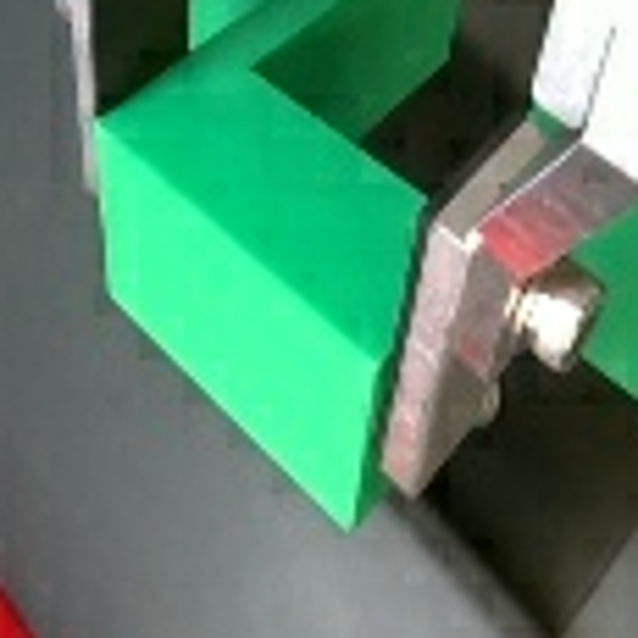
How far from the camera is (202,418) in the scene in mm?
301

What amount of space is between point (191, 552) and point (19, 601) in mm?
74

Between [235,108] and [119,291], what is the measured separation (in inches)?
1.43

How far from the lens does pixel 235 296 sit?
5.83 inches

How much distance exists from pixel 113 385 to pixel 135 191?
0.545 ft

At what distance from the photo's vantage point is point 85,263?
0.327 meters

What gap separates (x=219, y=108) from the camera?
0.540ft

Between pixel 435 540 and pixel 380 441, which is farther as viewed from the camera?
pixel 435 540

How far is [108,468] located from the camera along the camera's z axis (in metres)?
0.310

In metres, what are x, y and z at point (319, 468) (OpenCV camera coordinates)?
(0.000, 0.019, 0.149)

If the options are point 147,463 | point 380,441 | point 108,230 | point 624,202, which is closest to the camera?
point 624,202

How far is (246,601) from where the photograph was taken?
0.285 meters

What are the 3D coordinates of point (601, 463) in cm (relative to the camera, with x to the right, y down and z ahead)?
(7.8, 3.1, 25.2)

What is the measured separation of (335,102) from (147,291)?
57mm

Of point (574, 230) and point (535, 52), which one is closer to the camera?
point (574, 230)

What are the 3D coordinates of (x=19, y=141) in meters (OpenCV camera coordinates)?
(-0.121, -0.054, 0.348)

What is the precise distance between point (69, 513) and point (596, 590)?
18.1 cm

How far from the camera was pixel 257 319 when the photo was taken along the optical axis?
14.6 cm

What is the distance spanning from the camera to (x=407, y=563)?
0.271 metres

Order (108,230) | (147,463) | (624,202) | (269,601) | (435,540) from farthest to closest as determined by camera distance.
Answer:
(147,463), (269,601), (435,540), (108,230), (624,202)

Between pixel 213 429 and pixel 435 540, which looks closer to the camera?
pixel 435 540

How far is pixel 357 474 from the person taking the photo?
142mm

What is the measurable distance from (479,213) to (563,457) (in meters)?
0.153
